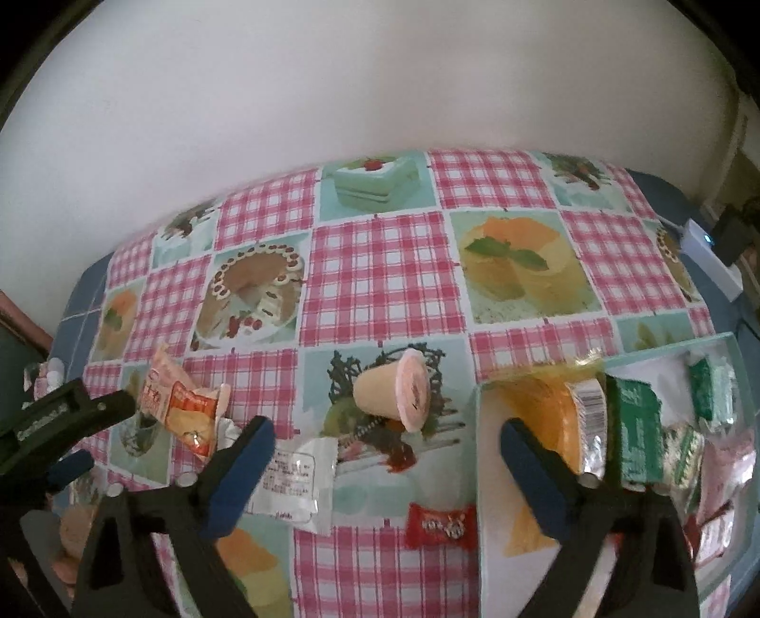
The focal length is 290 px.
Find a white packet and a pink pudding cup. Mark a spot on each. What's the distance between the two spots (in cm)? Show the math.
White packet: pixel (295, 480), depth ≈ 15.6 cm
Pink pudding cup: pixel (394, 397), depth ≈ 14.8 cm
Offset across the image ≈ 8.2 cm
Depth offset = 15.6 - 14.8 = 0.8 cm
Straight-line distance = sqrt(offset across the image^2 + depth offset^2) = sqrt(8.2^2 + 0.8^2) = 8.2 cm
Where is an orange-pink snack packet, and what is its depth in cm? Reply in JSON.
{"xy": [185, 404], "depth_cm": 17.0}
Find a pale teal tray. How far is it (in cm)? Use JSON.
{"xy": [478, 499], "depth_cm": 12.5}
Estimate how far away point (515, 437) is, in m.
0.094
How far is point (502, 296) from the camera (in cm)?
20.9
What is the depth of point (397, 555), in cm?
13.9
